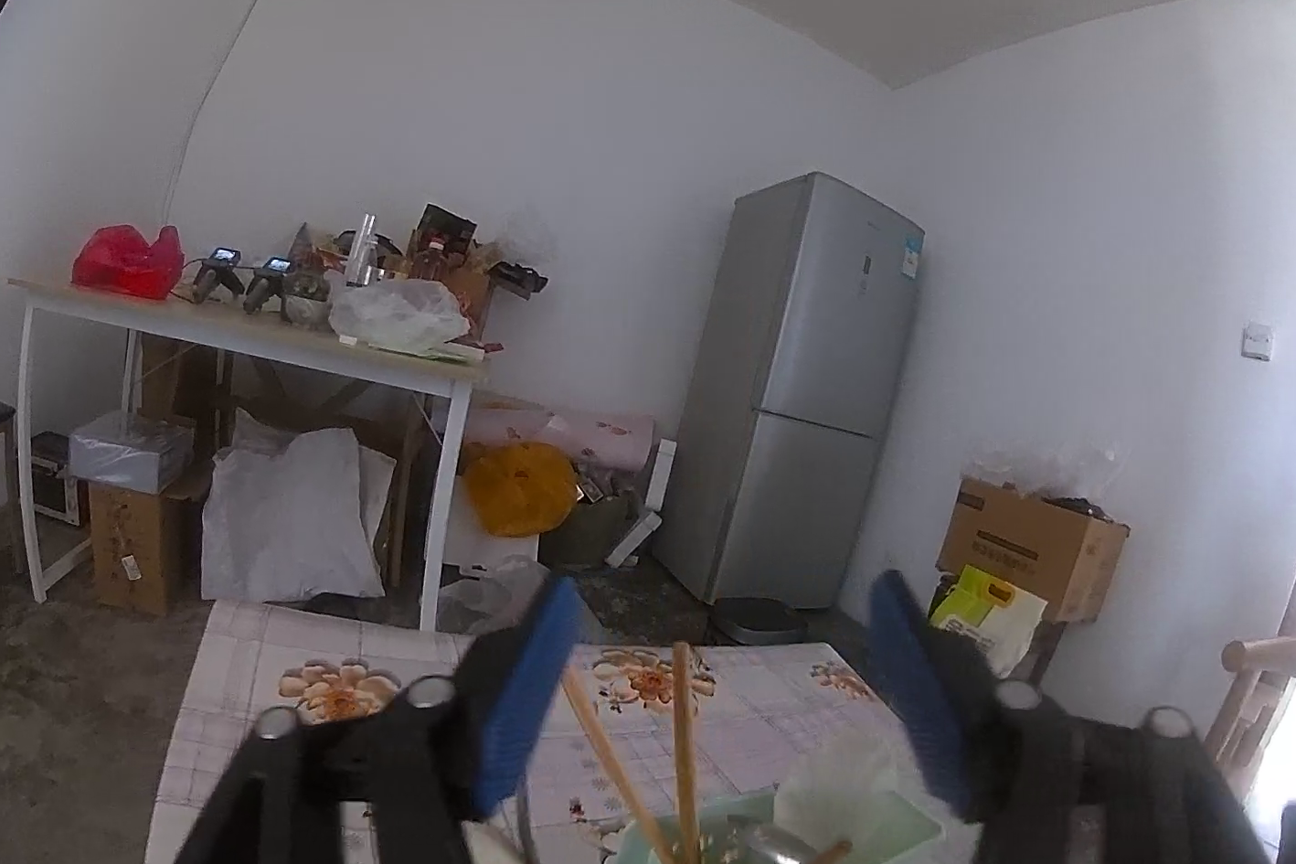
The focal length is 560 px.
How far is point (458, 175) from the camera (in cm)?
177.6
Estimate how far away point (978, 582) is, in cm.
129.2
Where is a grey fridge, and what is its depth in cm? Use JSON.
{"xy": [809, 315], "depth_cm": 186.4}
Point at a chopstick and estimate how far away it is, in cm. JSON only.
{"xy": [687, 815], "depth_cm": 19.2}
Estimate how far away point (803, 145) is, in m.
2.334
